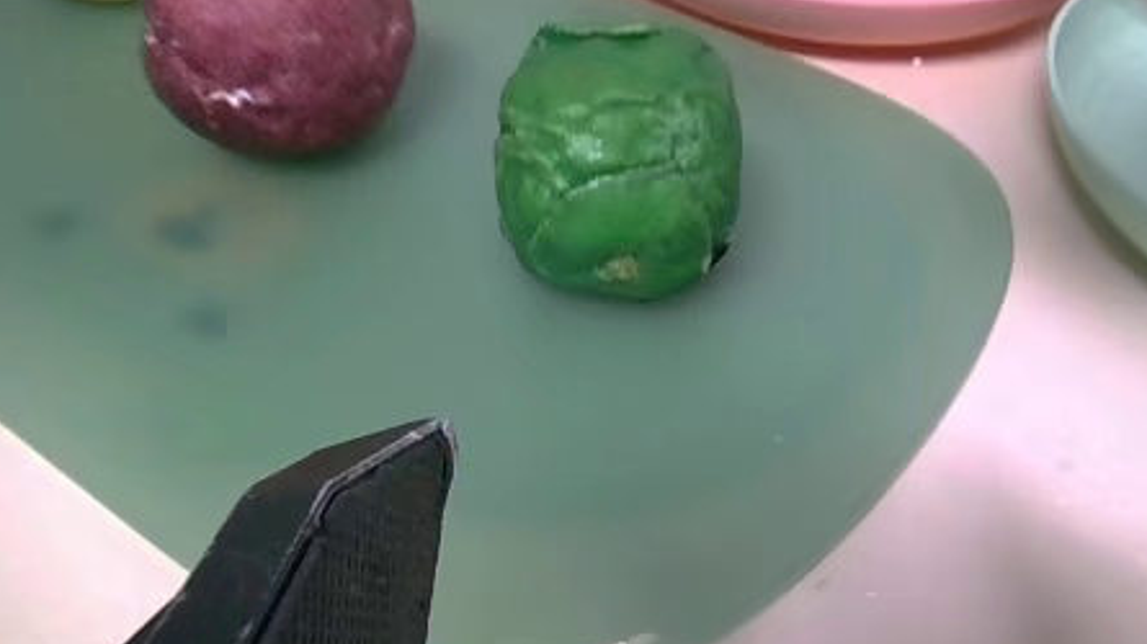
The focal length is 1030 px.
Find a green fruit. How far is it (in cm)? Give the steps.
Pixel: (622, 142)
Edges: (618, 29), (618, 297)
Apparent size = 297 - 29 = 268 px
Physical size ≈ 5.5 cm
Depth = focal length * physical size / apparent size = 1030 * 5.5 / 268 = 21.1 cm
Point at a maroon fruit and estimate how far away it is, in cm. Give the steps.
Pixel: (277, 39)
Edges: (148, 23), (413, 23)
Apparent size = 413 - 148 = 265 px
Physical size ≈ 5.7 cm
Depth = focal length * physical size / apparent size = 1030 * 5.7 / 265 = 22.2 cm
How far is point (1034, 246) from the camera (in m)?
0.246
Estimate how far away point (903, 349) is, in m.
0.218
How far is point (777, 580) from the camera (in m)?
0.177
